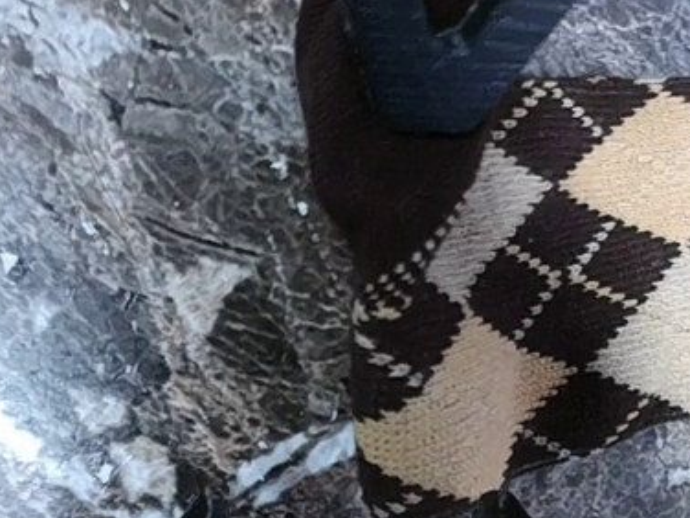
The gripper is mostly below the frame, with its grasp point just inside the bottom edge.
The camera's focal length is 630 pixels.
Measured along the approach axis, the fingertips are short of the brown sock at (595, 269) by 5.3 centimetres.
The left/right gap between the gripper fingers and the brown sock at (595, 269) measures 4.9 centimetres right.
